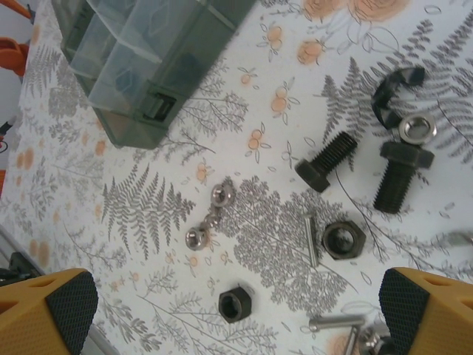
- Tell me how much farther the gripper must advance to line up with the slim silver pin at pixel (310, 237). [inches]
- ~3.6 in
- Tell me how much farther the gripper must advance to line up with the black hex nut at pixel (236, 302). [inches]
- ~3.8 in
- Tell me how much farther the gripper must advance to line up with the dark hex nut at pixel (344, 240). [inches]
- ~3.3 in
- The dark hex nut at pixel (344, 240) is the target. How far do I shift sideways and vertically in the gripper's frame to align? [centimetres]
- right: 7.0 cm, then down: 5.1 cm
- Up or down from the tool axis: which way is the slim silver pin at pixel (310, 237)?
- down
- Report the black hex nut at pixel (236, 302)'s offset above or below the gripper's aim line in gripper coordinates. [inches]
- down: 4.9 in
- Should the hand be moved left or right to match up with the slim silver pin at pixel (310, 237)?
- right
